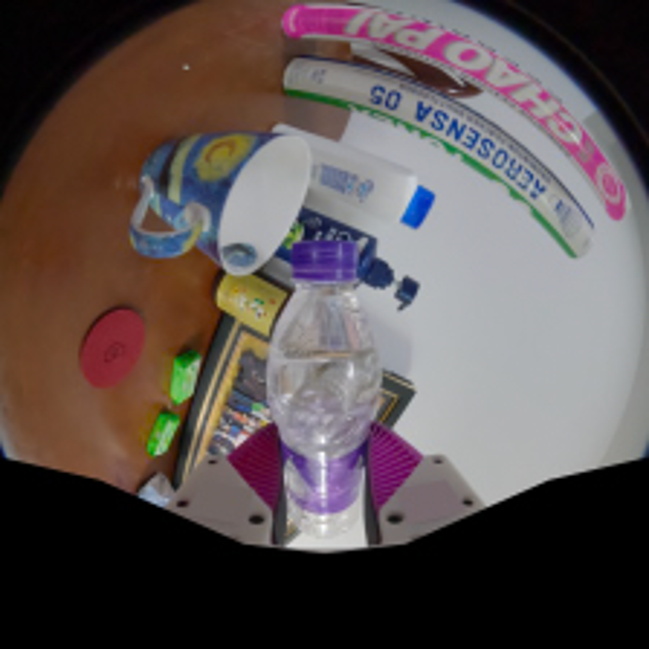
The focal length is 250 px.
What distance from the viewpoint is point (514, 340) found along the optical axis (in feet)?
1.392

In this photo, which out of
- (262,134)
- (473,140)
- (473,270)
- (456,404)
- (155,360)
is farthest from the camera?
(456,404)

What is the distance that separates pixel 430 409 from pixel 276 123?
1.812ft

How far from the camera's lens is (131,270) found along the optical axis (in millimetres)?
165

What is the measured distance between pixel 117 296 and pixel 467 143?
13.52 inches

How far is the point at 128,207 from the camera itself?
0.127 m

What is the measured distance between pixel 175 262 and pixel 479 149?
1.044 ft

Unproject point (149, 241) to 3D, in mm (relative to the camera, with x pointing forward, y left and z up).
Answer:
(80, 71, 33)

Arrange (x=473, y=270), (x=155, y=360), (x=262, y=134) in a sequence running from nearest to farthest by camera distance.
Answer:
(x=262, y=134) → (x=155, y=360) → (x=473, y=270)

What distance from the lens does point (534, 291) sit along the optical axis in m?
0.401

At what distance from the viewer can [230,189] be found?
9.4 cm

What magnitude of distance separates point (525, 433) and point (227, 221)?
2.464 ft

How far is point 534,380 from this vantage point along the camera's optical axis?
429mm

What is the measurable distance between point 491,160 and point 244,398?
0.484 meters

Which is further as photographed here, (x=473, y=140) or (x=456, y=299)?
(x=456, y=299)

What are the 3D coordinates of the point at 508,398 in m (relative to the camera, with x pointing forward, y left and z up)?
(0.443, -0.414, -0.171)

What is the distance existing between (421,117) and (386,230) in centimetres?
27.2

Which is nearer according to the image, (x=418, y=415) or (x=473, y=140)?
(x=473, y=140)

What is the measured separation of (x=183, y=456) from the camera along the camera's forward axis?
16.32 inches

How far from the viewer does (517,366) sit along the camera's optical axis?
43.1 centimetres

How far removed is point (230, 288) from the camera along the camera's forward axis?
0.993ft

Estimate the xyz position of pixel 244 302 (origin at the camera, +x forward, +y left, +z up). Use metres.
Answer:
(0.303, 0.101, 0.025)

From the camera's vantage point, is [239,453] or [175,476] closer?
[239,453]
